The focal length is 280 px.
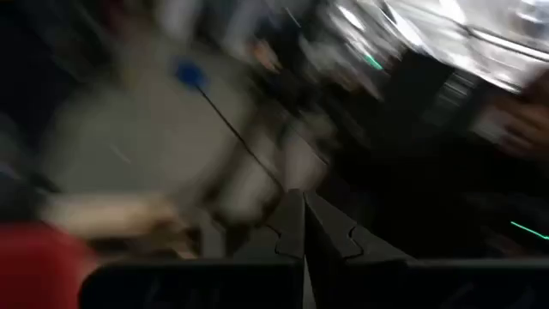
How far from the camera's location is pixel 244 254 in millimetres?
60

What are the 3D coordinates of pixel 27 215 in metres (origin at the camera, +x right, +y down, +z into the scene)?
(-0.388, 0.090, 0.428)

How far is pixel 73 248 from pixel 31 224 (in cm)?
12.2

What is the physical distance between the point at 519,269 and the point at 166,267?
44 millimetres

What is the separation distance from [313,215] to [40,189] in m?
0.550

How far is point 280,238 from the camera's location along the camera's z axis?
0.219 ft

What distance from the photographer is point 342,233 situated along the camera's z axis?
0.069 metres

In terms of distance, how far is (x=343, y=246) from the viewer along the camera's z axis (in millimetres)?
63

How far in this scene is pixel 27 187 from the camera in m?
0.441

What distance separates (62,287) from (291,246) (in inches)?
16.39

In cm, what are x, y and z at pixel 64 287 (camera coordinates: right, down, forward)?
(-26.1, 16.0, 33.9)

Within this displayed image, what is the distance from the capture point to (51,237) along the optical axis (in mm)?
373

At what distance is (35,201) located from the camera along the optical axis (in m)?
0.441

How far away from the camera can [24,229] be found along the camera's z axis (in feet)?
1.376

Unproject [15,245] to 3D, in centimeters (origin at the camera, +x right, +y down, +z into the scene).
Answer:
(-33.5, 11.2, 35.2)

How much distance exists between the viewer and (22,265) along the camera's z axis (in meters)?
0.363
